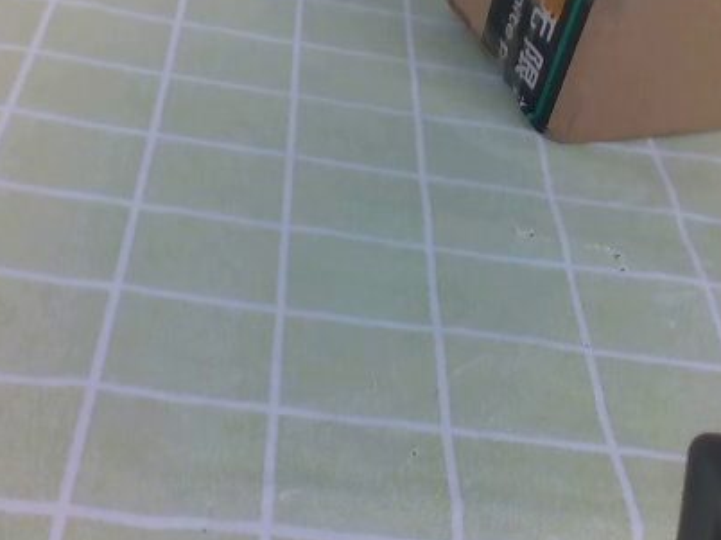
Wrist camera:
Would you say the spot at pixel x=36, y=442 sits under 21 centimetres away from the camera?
no
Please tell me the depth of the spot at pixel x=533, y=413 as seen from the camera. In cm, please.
about 30.7 centimetres
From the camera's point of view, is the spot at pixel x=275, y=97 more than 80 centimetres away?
no
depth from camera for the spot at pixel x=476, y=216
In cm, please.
about 37.3 centimetres
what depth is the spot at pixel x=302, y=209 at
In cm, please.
about 35.7 centimetres
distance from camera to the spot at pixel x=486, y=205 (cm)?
about 37.9 centimetres
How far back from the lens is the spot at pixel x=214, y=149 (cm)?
about 37.3 centimetres
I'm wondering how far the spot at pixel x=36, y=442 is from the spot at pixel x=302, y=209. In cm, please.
about 12.5 centimetres
